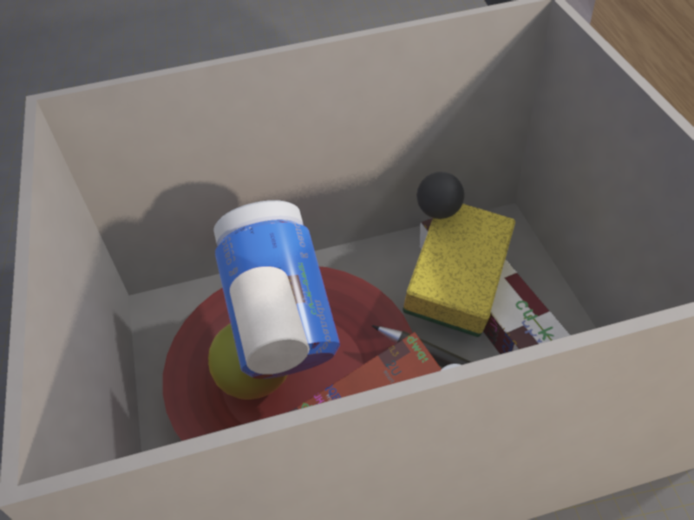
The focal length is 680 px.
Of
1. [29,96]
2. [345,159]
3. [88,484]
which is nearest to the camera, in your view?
[88,484]

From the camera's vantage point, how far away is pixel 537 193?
0.629 meters

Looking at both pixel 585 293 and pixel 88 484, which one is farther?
pixel 585 293

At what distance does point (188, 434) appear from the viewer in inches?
20.19

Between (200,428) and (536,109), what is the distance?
1.265 feet

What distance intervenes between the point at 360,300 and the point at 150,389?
0.191m

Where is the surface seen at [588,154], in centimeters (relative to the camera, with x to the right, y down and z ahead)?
(18.6, -8.1, 52.5)

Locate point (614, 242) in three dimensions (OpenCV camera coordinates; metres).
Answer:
(0.204, -0.014, 0.518)

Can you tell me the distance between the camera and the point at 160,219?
57.5 cm

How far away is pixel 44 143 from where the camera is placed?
0.462 meters

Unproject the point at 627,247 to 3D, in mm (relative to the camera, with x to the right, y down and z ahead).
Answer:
(207, -9, 502)

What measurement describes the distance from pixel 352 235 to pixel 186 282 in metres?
0.162

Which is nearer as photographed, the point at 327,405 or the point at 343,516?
the point at 327,405

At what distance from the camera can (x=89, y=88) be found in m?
0.474

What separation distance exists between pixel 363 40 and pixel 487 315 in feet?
0.753

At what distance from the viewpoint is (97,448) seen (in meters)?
0.412

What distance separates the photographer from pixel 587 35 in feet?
1.599

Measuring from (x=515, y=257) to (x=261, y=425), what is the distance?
39.9 cm

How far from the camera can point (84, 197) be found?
1.763 ft

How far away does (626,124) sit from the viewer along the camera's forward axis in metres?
0.467

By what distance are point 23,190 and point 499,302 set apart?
36.1 centimetres

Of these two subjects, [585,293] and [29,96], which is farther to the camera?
[585,293]

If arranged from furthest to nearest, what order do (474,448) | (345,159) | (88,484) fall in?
(345,159) → (474,448) → (88,484)
